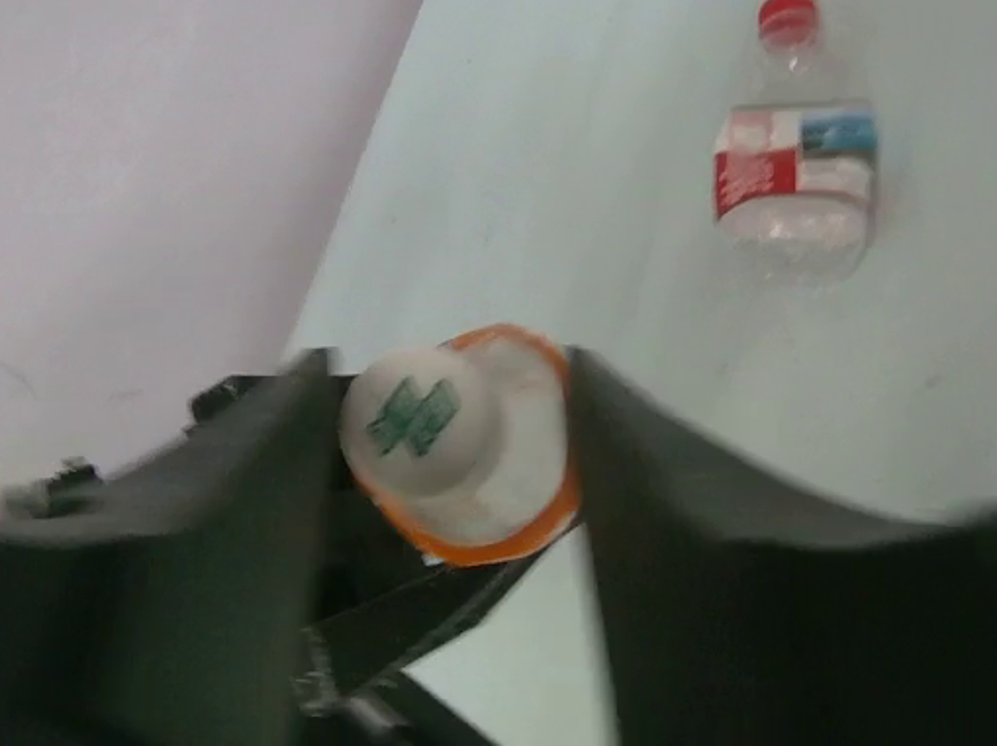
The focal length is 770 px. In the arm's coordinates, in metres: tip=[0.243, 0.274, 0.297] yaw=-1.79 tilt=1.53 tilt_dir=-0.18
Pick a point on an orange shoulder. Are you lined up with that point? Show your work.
Orange shoulder: pixel (523, 512)
Where the gripper would land if lowered straight down: (978, 598)
Error right in the picture ≈ -0.026 m
Error up in the picture ≈ -0.011 m, ignoring height (the point only appears above the landing spot because of the viewpoint)
Picture right, in the arm's axes = (cos(yaw), sin(yaw)) = (cos(-1.79), sin(-1.79)) = (-0.217, -0.976)
Picture up, in the arm's axes = (-sin(yaw), cos(yaw)) = (0.976, -0.217)
Move = error right × picture right + error up × picture up = -0.026 × (-0.217, -0.976) + (-0.011) × (0.976, -0.217) = (-0.005, 0.028) m
Goal = tip + move = (0.243, 0.274) + (-0.005, 0.028) = (0.238, 0.302) m
Distance to move = √((-0.005)² + 0.028²) = 0.028 m
Lined up (within 0.02 m)? 0.028 ≥ 0.02, so no
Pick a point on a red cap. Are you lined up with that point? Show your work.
Red cap: pixel (788, 10)
Where the gripper would land if lowered straight down: (978, 598)
Error right in the picture ≈ 0.032 m, ignoring height (the point only appears left of the landing spot because of the viewpoint)
Error up in the picture ≈ 0.304 m
Picture right, in the arm's axes = (cos(yaw), sin(yaw)) = (cos(-1.79), sin(-1.79)) = (-0.217, -0.976)
Picture up, in the arm's axes = (-sin(yaw), cos(yaw)) = (0.976, -0.217)
Move = error right × picture right + error up × picture up = 0.032 × (-0.217, -0.976) + 0.304 × (0.976, -0.217) = (0.290, -0.097) m
Goal = tip + move = (0.243, 0.274) + (0.290, -0.097) = (0.533, 0.177) m
Distance to move = √(0.290² + (-0.097)²) = 0.306 m
Lined up (within 0.02 m)? 0.306 ≥ 0.02, so no
